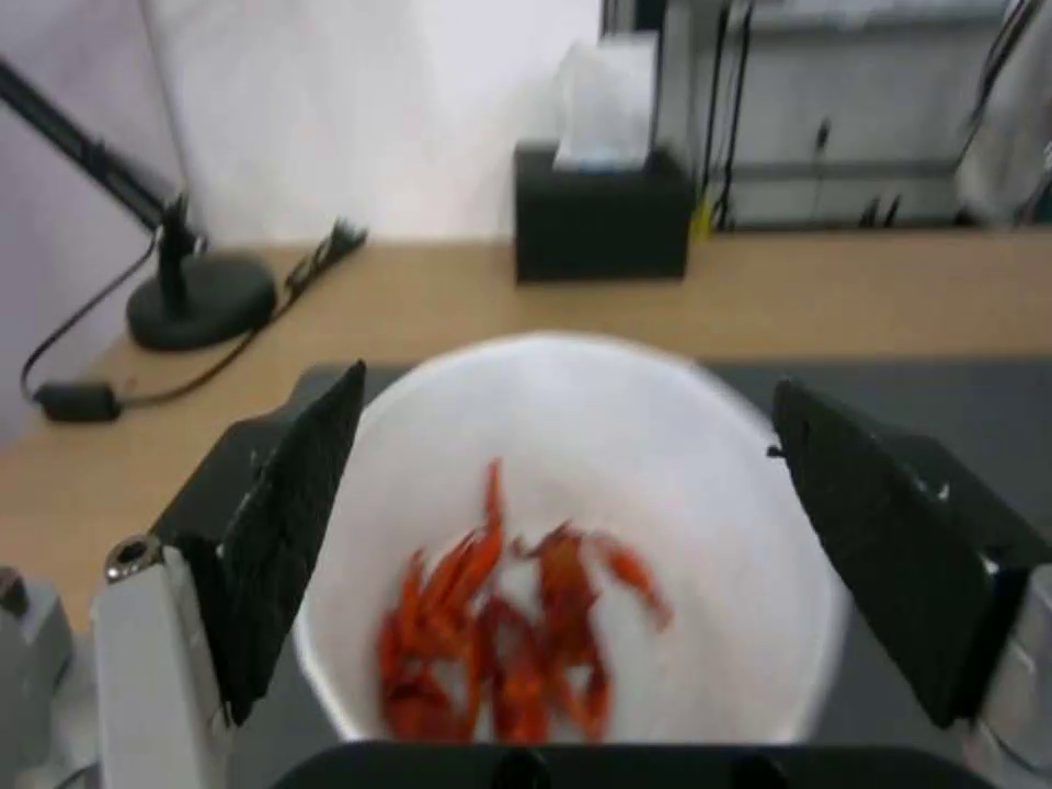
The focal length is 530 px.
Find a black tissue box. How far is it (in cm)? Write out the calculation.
Position in the image: (612, 223)
Endpoints: (515, 213), (692, 213)
Span in the image = 692 - 515 = 177 px
Actual span ~ 19.5 cm
Distance from the camera = focal length * actual span / span in the image = 530 * 19.5 / 177 = 58.4 cm
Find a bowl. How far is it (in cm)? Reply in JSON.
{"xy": [619, 439], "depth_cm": 33.2}
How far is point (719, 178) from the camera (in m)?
2.75
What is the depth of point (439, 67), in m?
0.64
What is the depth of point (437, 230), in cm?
72.0
